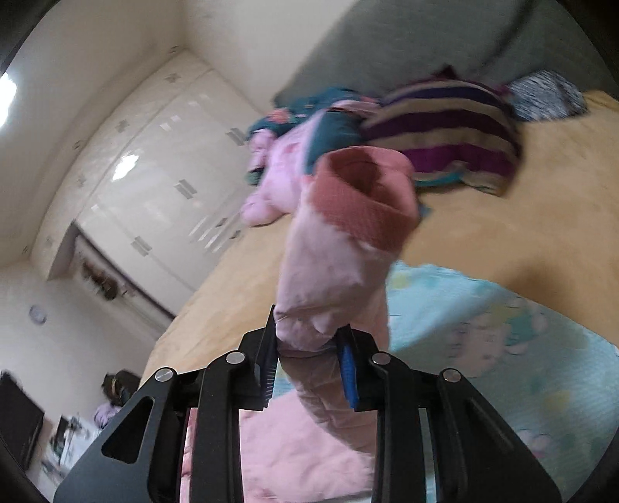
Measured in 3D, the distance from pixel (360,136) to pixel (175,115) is 98.9 inches.
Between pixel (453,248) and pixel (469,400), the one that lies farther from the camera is pixel (453,248).
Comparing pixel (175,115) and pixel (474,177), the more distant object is pixel (175,115).
